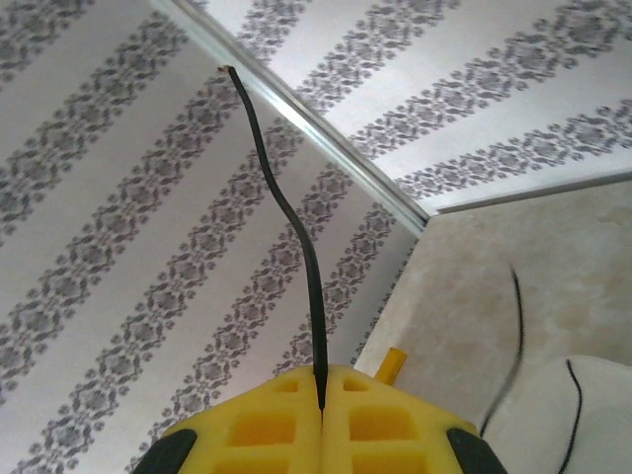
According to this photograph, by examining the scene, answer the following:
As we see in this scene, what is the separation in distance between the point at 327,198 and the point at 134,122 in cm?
37.1

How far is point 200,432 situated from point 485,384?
1.611ft

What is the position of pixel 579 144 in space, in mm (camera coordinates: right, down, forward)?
(345, -127, 504)

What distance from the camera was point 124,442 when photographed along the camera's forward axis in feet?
1.98

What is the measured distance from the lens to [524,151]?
562 millimetres

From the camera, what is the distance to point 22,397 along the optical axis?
0.55m

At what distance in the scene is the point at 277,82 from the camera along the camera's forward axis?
72.5 cm

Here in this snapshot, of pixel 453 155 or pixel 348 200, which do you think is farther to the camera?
pixel 348 200

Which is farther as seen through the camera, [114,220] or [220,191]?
[220,191]

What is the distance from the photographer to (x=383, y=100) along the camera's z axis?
628 millimetres

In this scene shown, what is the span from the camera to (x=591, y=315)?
422mm

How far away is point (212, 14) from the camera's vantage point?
66.6 centimetres

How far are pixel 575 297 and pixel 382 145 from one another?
0.42 meters

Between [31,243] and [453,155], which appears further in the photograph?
[453,155]

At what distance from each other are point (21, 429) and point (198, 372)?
0.819 ft

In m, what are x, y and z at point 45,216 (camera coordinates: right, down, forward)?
(-0.403, -0.037, 0.574)

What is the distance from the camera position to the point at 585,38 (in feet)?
1.30
